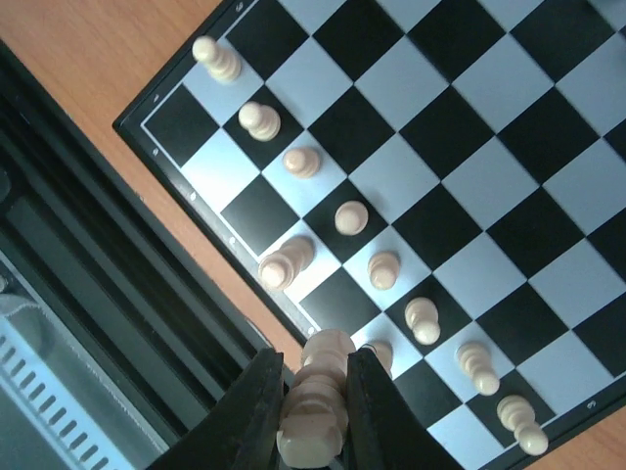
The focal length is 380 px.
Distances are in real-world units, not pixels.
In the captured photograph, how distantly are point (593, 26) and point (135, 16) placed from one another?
0.231 meters

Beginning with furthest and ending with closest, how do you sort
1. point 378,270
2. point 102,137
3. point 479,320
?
1. point 102,137
2. point 479,320
3. point 378,270

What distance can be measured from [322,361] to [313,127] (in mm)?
131

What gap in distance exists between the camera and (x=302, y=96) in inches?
7.46

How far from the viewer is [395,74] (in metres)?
0.181

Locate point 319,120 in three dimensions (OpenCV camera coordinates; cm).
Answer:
(0.3, -5.6, 18.9)

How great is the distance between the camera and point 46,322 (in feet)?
0.825

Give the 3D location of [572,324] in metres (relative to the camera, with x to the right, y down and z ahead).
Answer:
(0.125, 0.043, 0.182)

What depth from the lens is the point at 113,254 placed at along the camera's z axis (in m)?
0.245

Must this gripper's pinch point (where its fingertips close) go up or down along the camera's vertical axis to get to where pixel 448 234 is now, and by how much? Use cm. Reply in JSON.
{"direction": "up", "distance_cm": 3.4}

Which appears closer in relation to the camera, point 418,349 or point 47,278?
point 418,349

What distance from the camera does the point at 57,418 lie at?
0.855ft

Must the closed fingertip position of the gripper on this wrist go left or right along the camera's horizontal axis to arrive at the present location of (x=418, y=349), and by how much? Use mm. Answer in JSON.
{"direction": "right", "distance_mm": 52}

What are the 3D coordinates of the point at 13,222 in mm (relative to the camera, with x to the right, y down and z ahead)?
(-197, -8, 249)

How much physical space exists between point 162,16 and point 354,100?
0.400 ft

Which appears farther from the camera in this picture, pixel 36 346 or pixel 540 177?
pixel 36 346

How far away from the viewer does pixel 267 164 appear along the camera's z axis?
0.644 ft

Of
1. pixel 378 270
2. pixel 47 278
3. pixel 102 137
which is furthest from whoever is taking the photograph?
pixel 47 278

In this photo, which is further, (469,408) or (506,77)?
(469,408)

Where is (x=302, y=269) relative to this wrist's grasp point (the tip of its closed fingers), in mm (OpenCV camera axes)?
(-7, -16, 99)

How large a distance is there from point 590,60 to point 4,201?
329mm

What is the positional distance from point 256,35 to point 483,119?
118 millimetres

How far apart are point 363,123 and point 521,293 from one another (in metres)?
0.112

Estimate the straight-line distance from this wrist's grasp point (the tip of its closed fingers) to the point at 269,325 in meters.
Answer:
0.133

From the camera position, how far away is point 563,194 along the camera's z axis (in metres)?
0.176

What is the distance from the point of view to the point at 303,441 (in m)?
0.073

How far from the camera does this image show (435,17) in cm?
17.6
